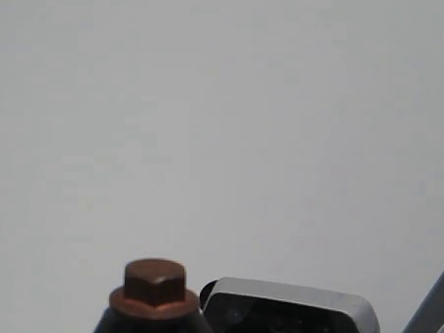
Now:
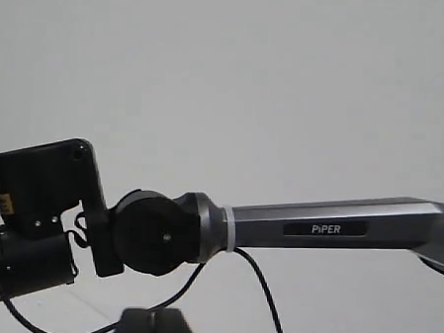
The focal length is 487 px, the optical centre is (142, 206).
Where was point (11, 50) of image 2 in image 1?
out of view
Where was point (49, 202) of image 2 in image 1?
moved
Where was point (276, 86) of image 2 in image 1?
[118, 148]
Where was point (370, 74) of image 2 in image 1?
[200, 112]
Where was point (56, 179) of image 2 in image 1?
moved
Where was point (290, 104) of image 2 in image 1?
[138, 161]
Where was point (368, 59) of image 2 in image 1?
[194, 99]
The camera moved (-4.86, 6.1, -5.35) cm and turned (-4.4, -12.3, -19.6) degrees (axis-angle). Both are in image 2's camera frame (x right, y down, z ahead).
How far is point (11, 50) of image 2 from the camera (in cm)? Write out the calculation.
Same point in image 1: out of view, so can't triangulate
Depth by eye ≈ 92.8 cm
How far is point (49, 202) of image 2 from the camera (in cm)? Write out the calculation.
Same point in image 1: it moved, so can't triangulate
Depth by eye ≈ 33.2 cm
